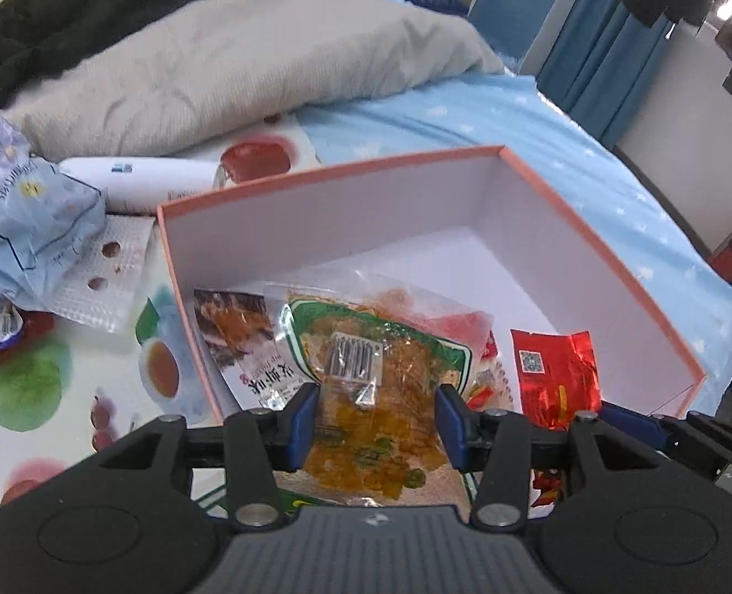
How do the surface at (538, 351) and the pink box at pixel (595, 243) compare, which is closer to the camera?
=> The surface at (538, 351)
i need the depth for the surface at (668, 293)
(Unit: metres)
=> 0.490 m
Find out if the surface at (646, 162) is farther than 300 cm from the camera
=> Nope
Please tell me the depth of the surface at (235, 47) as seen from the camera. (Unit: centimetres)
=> 47.6 cm
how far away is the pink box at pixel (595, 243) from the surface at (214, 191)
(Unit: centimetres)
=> 32.0 cm
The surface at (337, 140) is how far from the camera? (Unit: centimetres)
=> 52.3 cm
